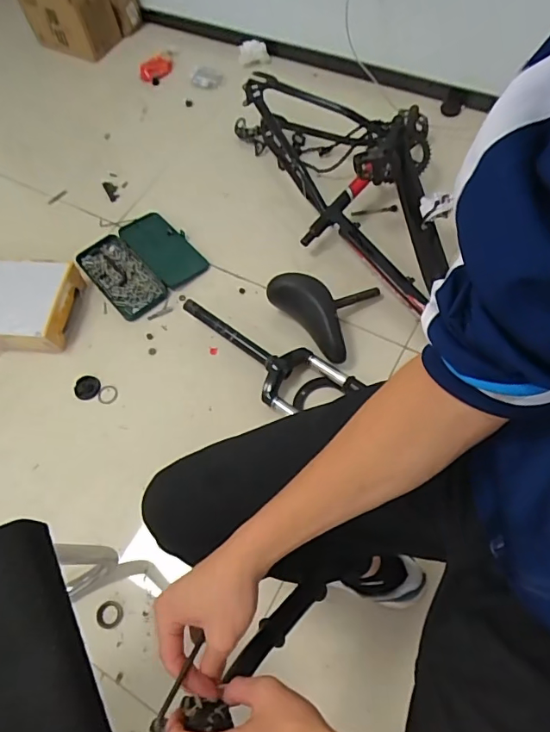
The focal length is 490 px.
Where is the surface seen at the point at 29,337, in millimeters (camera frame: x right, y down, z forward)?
(-519, -61, 1041)

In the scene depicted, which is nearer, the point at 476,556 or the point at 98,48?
the point at 476,556

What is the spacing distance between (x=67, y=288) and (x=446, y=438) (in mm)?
976

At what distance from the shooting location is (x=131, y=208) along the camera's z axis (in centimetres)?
127.5

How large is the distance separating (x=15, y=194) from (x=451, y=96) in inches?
47.30

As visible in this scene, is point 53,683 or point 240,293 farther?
point 240,293

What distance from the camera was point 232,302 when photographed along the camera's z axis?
112.2 centimetres

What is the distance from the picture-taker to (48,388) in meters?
1.057

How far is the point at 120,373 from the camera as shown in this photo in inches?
42.15

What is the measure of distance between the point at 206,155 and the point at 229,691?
123.9 centimetres

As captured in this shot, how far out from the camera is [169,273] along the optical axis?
1.149 m

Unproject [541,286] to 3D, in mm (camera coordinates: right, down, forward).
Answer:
(136, -41, 250)

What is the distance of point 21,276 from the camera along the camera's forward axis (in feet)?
3.506

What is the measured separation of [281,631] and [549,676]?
0.256m

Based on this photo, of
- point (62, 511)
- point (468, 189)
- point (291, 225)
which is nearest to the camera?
point (468, 189)

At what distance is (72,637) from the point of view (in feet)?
1.486

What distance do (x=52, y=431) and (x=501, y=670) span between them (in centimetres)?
89.3

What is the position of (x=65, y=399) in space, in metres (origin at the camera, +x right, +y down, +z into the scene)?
(-0.446, 0.071, 1.047)

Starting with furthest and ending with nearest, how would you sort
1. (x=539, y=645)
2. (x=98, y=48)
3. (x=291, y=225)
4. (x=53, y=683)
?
(x=98, y=48), (x=291, y=225), (x=53, y=683), (x=539, y=645)

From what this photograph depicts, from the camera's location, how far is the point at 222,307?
3.636 feet

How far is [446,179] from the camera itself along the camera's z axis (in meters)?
1.271

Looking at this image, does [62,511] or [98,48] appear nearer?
[62,511]

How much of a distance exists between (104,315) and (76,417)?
251 millimetres
